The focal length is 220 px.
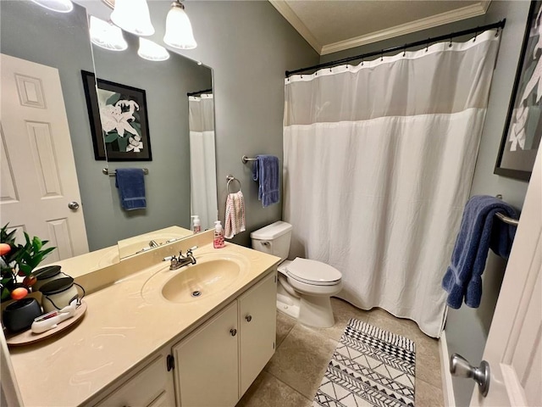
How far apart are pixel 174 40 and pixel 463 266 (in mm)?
1566

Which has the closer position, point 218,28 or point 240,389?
point 240,389

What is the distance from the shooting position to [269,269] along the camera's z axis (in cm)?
119

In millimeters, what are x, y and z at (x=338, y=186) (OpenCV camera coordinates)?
(592, -153, 1943)

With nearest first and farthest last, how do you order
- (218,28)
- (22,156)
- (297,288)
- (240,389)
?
(22,156)
(240,389)
(218,28)
(297,288)

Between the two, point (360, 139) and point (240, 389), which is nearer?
point (240, 389)

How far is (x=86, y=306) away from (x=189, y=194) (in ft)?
2.28

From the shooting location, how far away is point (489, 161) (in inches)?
47.1

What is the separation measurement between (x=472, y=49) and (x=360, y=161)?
92 cm

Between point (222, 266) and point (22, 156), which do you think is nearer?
point (22, 156)

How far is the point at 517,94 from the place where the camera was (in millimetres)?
908

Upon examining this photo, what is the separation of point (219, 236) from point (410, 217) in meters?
1.43

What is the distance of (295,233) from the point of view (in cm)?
226

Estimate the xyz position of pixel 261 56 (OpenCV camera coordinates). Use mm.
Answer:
(-74, -1121, 1687)

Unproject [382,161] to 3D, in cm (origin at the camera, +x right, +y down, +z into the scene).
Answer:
(87, -33, 172)

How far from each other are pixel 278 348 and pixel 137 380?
120 centimetres

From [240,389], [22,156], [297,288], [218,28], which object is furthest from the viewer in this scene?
[297,288]

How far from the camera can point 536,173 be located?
43 centimetres

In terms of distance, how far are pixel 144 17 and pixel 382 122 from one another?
5.22 ft

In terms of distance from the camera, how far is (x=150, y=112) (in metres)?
1.08

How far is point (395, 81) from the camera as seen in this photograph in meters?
1.61

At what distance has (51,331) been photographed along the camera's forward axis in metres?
0.68

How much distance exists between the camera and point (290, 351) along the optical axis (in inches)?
62.8
